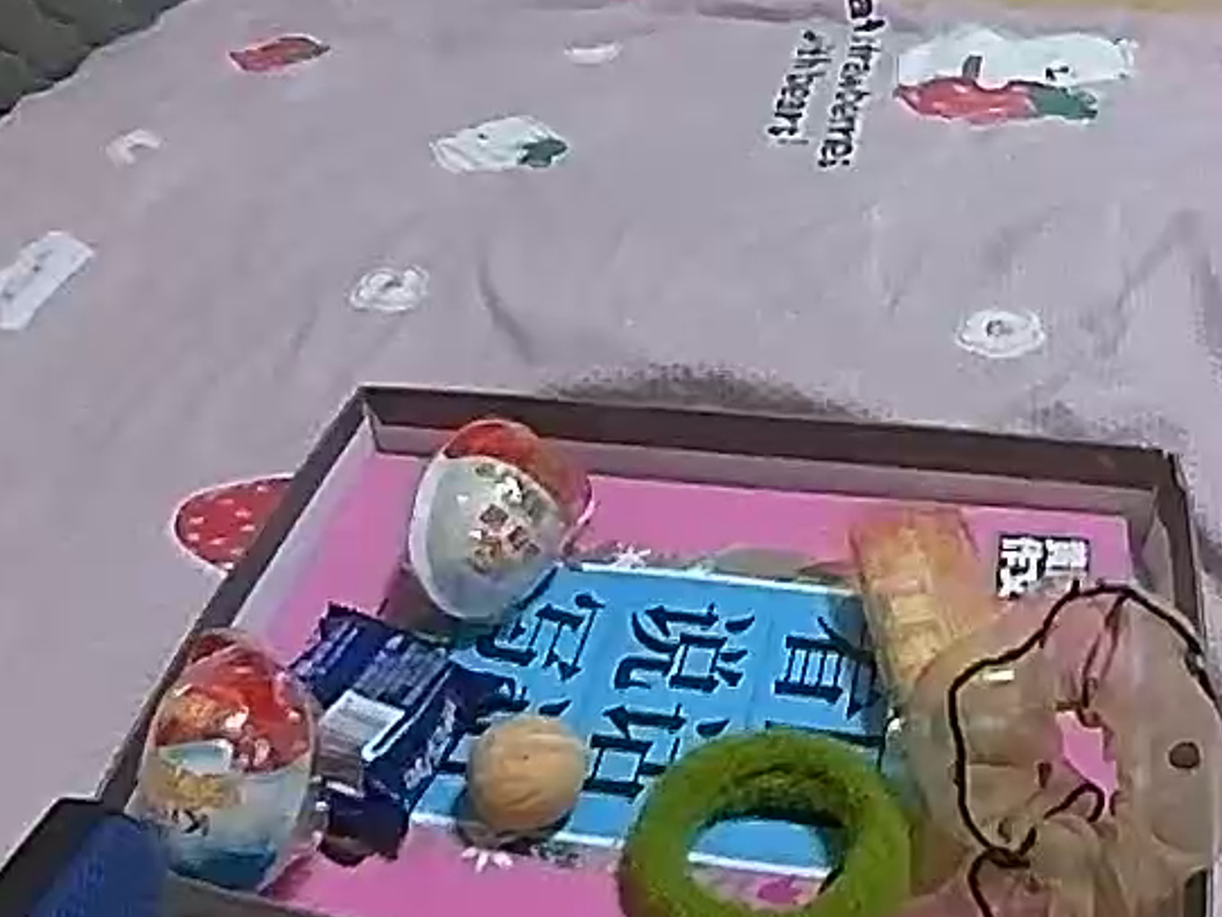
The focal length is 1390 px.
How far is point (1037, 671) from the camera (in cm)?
35.2
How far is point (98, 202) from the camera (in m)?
0.711
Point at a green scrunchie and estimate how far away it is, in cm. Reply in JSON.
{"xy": [773, 769], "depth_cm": 38.4}
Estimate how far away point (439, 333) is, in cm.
59.4
